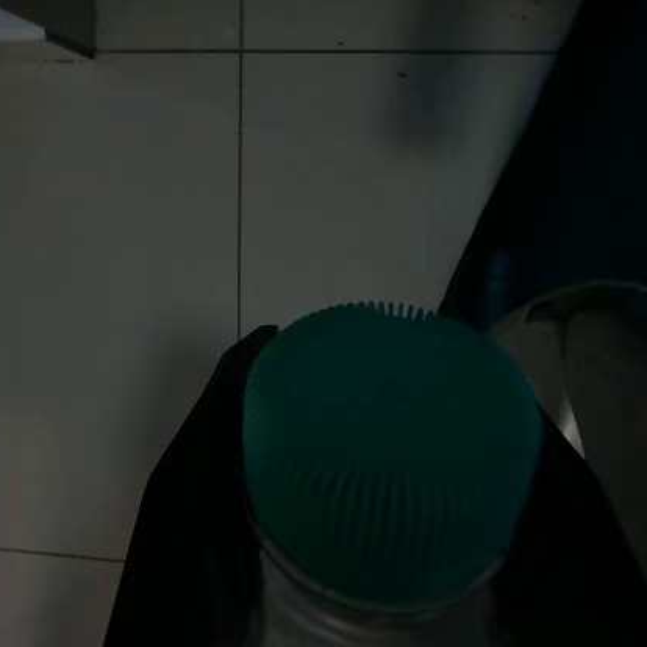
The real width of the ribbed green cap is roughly 1.2 inches.
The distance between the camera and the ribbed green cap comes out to 2.5 inches.
